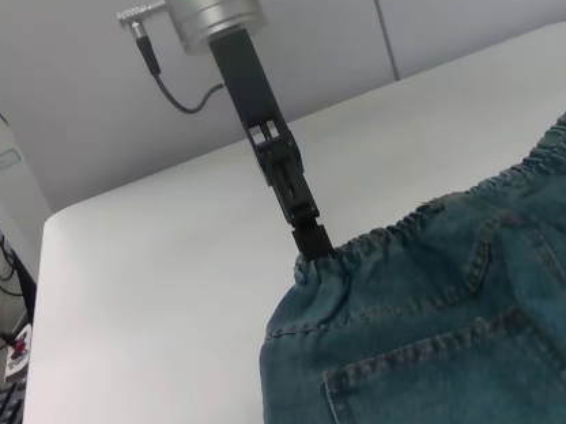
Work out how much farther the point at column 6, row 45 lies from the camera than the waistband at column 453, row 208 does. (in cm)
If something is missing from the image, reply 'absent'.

24.6 centimetres

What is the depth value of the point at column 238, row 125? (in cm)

85.0 centimetres

